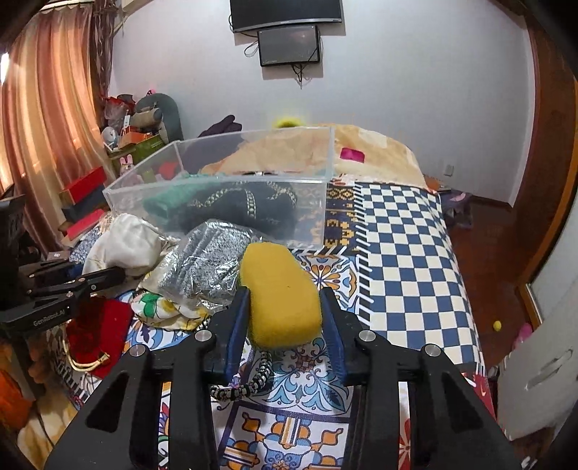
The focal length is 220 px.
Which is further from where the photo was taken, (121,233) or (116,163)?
(116,163)

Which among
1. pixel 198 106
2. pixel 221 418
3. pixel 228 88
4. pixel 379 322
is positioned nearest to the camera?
pixel 221 418

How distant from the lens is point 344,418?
0.09m

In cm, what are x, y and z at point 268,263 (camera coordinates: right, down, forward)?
(-0.8, 1.3, 12.8)

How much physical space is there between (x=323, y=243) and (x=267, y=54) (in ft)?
4.92

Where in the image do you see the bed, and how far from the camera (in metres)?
(405, 231), 0.204 metres

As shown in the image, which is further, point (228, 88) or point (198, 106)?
point (198, 106)

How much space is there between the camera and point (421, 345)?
0.391 ft

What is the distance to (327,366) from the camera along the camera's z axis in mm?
122

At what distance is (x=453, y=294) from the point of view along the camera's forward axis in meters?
0.14

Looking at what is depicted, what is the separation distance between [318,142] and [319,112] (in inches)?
52.44

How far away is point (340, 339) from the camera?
7.4 centimetres

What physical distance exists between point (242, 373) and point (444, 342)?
0.14m

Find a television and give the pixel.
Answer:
[285, 13]

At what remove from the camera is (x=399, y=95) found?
3.704 feet

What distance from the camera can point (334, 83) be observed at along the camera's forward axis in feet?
3.94

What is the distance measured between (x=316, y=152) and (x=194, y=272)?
0.23 meters

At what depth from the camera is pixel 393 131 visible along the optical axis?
131.2cm

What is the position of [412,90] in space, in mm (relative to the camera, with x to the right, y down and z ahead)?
(884, -1018, 1078)
